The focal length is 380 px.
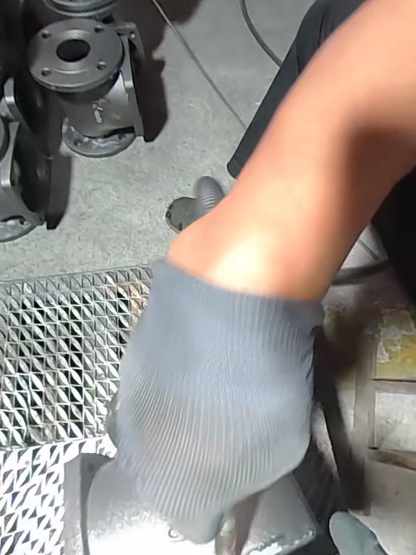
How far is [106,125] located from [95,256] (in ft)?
0.887

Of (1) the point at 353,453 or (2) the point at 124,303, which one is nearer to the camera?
(2) the point at 124,303

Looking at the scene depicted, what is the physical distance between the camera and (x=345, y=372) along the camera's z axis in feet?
2.220

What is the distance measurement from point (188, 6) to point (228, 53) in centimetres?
22.3

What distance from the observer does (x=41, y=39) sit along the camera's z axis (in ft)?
2.294

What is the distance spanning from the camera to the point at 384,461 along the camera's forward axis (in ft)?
1.935

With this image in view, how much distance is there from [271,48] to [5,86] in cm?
56.4

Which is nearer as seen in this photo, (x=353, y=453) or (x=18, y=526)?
(x=18, y=526)

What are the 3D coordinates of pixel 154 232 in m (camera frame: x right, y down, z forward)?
(-0.109, -0.092, 0.779)

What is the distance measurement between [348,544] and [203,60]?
0.899 metres

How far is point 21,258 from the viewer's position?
0.760 meters

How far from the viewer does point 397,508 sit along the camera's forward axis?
603 mm

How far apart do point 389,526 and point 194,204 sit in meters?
0.647

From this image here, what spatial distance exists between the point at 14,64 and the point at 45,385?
0.645 meters

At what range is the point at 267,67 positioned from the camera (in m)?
0.861

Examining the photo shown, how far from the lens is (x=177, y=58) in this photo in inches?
33.94

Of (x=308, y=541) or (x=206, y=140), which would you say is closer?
(x=308, y=541)

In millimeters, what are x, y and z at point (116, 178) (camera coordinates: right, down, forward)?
(-198, -215, 823)

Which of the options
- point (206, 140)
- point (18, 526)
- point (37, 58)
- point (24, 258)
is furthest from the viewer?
point (206, 140)

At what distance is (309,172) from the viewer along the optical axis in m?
0.150

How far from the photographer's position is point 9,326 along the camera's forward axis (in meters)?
0.520

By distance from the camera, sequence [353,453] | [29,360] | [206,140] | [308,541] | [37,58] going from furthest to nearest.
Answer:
1. [206,140]
2. [37,58]
3. [353,453]
4. [29,360]
5. [308,541]

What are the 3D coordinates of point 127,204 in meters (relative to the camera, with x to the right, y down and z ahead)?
(-0.171, -0.155, 0.802)
